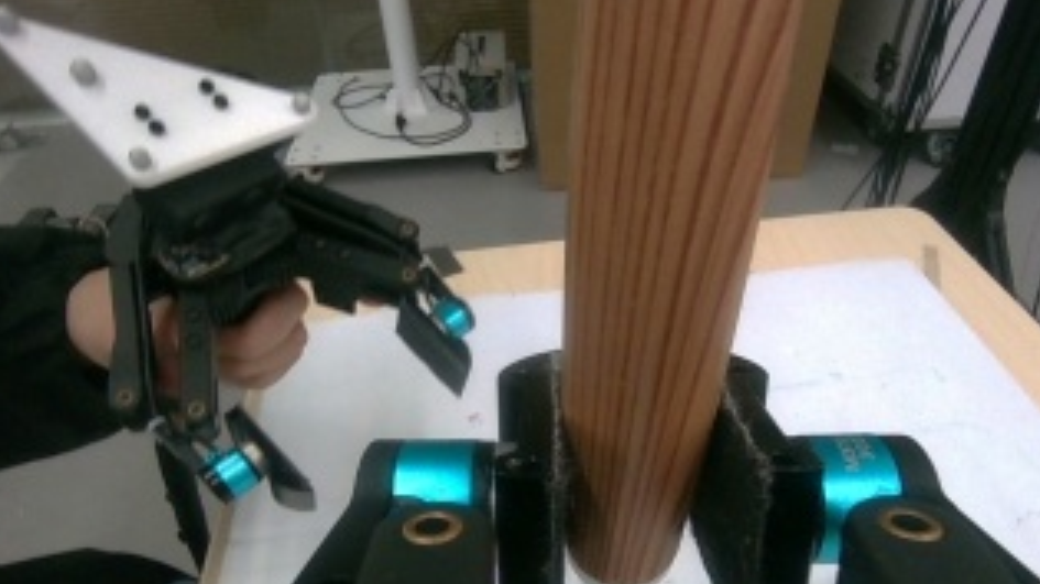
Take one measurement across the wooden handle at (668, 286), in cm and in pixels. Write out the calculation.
True size ≈ 1.8 cm
Endpoints: (568, 279), (742, 292)
Apparent size = sqrt((742 - 568)^2 + (292 - 279)^2) = 174 px
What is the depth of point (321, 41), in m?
2.377
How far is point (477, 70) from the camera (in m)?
2.119
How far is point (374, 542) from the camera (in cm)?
6.7
